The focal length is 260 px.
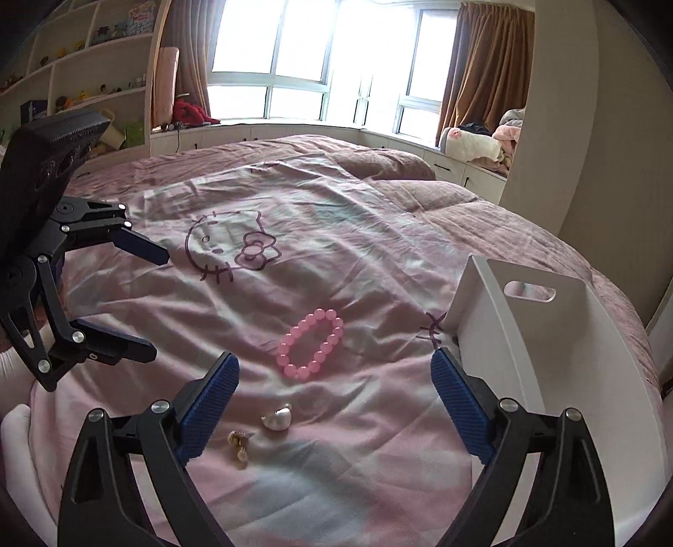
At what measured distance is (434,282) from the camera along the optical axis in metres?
0.324

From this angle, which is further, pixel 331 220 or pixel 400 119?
pixel 400 119

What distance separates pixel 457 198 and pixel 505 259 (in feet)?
1.090

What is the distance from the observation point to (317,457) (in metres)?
0.162

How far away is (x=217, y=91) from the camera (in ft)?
5.244

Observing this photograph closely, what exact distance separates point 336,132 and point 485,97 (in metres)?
1.354

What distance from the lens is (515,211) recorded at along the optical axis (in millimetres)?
1097

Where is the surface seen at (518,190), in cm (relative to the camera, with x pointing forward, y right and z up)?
(104.8, 95.3, 46.9)

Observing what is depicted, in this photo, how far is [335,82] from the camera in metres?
2.254

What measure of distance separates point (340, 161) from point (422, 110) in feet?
7.242

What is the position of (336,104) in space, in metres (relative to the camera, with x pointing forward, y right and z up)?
(2.445, -0.002, 1.988)

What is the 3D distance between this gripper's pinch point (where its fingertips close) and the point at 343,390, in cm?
10.7

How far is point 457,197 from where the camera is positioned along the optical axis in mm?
709

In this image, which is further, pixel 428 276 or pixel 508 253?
pixel 508 253

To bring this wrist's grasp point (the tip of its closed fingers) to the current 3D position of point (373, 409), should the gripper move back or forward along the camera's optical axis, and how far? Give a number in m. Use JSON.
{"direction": "forward", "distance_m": 0.072}

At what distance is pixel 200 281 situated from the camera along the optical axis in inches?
10.59

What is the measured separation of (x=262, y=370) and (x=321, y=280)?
13.1 cm

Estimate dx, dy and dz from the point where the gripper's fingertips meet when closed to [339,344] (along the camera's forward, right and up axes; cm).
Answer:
(12.7, 0.2, -2.9)

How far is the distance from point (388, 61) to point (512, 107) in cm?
154.6

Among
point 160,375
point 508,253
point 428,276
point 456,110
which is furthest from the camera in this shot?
point 456,110

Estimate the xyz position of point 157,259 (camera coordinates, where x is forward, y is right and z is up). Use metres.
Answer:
(0.183, -0.154, 0.018)

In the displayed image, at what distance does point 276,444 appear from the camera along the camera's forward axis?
17.0cm

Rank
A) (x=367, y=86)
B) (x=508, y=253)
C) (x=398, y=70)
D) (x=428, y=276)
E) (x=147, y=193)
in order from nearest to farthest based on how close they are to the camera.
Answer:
(x=428, y=276), (x=147, y=193), (x=508, y=253), (x=398, y=70), (x=367, y=86)

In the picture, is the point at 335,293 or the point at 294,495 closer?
the point at 294,495

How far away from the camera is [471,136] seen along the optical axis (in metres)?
1.389

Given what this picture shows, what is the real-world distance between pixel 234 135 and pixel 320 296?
1.668m

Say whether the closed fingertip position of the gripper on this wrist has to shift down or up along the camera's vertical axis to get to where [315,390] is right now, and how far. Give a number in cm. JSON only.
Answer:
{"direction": "down", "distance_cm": 6.1}
